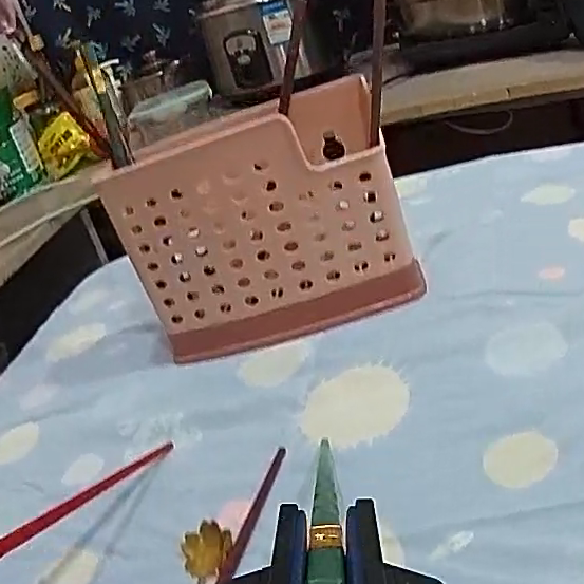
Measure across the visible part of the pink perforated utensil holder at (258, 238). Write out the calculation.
Actual size ≈ 18.0 cm
Edge pixels: (136, 267), (393, 184)
Size in the image = √((393 - 136)² + (267 - 184)²) = 270 px
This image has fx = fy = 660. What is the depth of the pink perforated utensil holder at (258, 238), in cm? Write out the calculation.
Distance from the camera = focal length · actual size / size in the image = 660 · 18.0 / 270 = 44.0 cm
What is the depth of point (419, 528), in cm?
27.4
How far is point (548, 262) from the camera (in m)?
0.42
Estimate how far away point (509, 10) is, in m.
0.91
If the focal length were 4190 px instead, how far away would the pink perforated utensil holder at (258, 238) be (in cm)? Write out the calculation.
Distance from the camera = focal length · actual size / size in the image = 4190 · 18.0 / 270 = 279.3 cm
